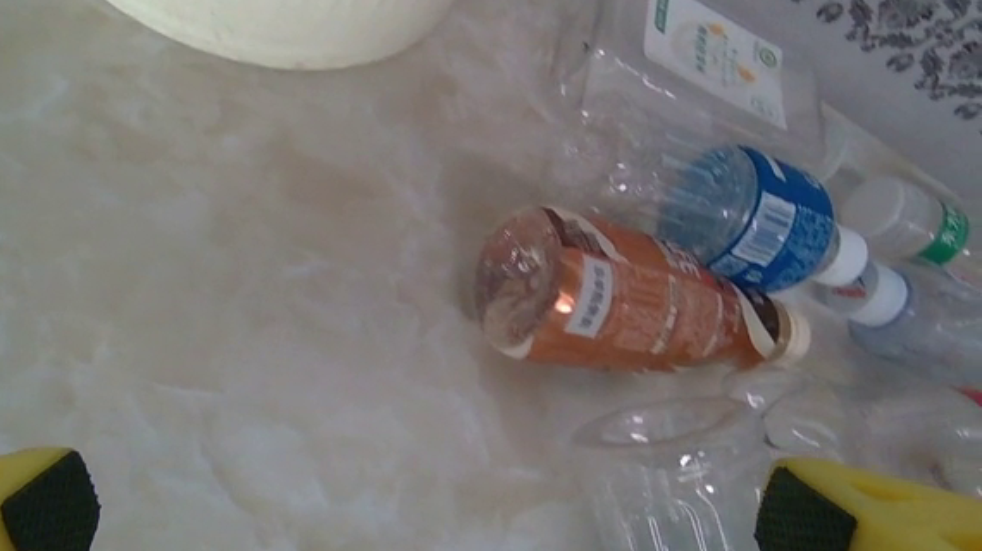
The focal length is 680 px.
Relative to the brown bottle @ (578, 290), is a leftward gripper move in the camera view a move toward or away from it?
away from
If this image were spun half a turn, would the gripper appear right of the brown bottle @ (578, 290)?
yes
